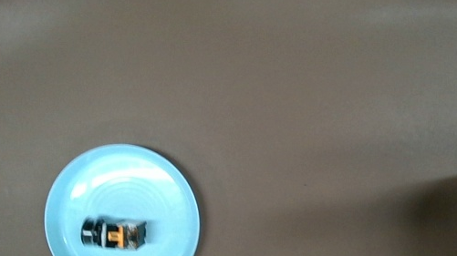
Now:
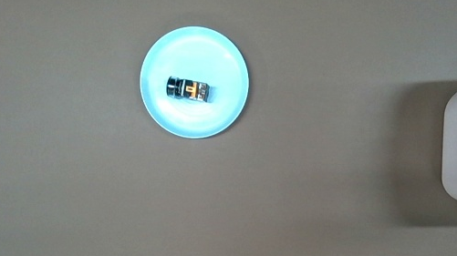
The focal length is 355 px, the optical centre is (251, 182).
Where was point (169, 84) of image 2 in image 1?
[84, 230]
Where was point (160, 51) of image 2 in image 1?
[69, 182]
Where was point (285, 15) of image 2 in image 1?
[240, 111]
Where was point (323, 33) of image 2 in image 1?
[296, 128]
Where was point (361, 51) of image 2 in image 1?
[354, 147]
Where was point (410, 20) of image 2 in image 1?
[416, 96]
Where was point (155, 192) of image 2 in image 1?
out of view
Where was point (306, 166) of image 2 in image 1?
out of view
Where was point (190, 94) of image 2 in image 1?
[115, 243]
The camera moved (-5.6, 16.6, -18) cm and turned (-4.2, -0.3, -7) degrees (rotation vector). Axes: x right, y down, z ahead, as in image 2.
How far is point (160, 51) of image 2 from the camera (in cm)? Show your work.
Match in image 1: (69, 182)
Lens distortion: small
Corrected for the turn = (69, 182) rotated by (4.2, 0.3, 7) degrees = (73, 134)
Disparity in x = 73 - 160 = -87 px
Pixels from centre = 73 - 251 = -178 px
Depth = (focal length × move right - pixels from centre × move ahead) / disparity = (355 × (-5.6) - (-178) × (-18)) / (-87) = (-1988 - 3204) / (-87) = -5192 / (-87) = 59.7 cm
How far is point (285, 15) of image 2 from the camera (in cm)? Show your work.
Match in image 1: (240, 111)
Lens distortion: small
Corrected for the turn = (240, 111) rotated by (4.2, 0.3, 7) degrees = (252, 83)
Disparity in y = 83 - 15 = 68 px
Pixels from centre = 83 - 182 = -99 px
Depth = (focal length × move down - pixels from centre × move ahead) / disparity = (355 × 16.6 - (-99) × (-18)) / 68 = (5893 - 1782) / 68 = 4111 / 68 = 60.5 cm
